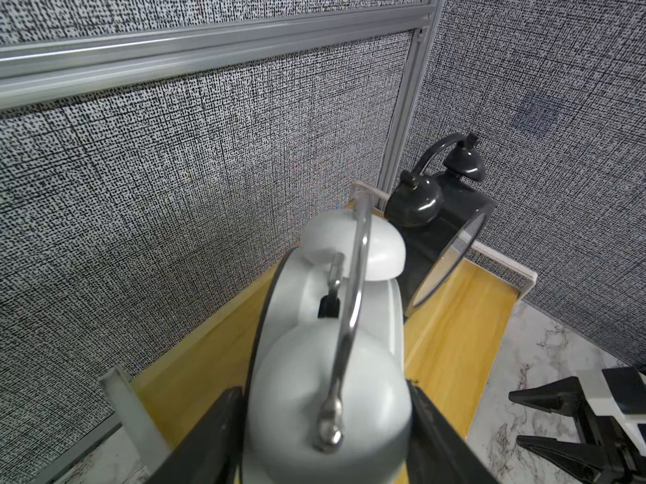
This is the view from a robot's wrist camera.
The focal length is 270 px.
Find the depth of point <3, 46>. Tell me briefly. Depth: 196 mm.
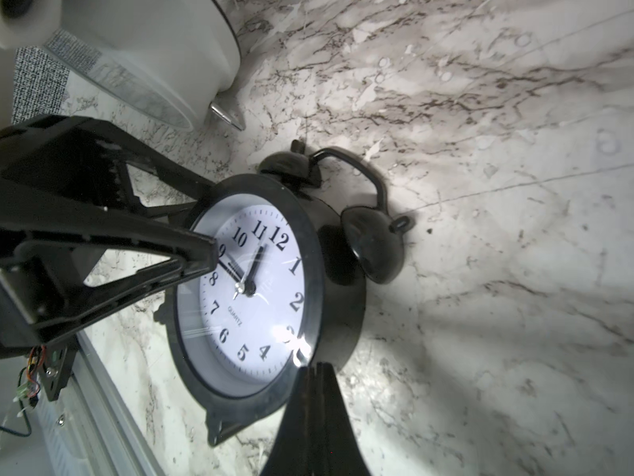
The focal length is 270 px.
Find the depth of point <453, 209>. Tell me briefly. Depth: 117 mm.
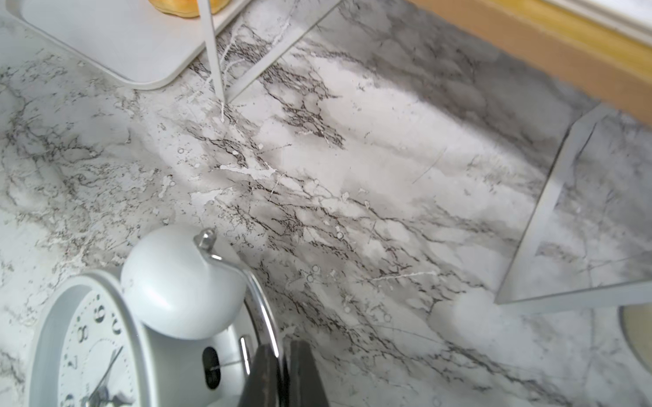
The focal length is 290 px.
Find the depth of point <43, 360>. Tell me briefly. Depth: 124 mm.
